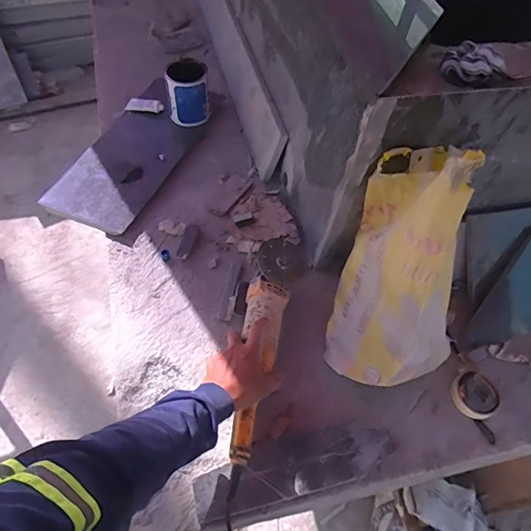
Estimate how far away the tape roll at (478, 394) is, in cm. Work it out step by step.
Edge pixels: (475, 371), (475, 420)
Physical span ≈ 8.6 cm
Span in pixels = 420 − 371 = 49 px
Focal length ≈ 440 px
Distance = focal length × physical span ÷ span in pixels = 440 × 8.6 ÷ 49 = 77.2 cm
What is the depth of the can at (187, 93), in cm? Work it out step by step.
Edge pixels: (184, 58), (189, 127)
Physical span ≈ 16.8 cm
Span in pixels = √((189 − 184)² + (127 − 58)²) = 69 px
Distance = focal length × physical span ÷ span in pixels = 440 × 16.8 ÷ 69 = 107.1 cm
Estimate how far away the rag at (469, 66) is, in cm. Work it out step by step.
Edge pixels: (439, 66), (505, 66)
Physical span ≈ 9.8 cm
Span in pixels = 505 − 439 = 66 px
Distance = focal length × physical span ÷ span in pixels = 440 × 9.8 ÷ 66 = 65.3 cm
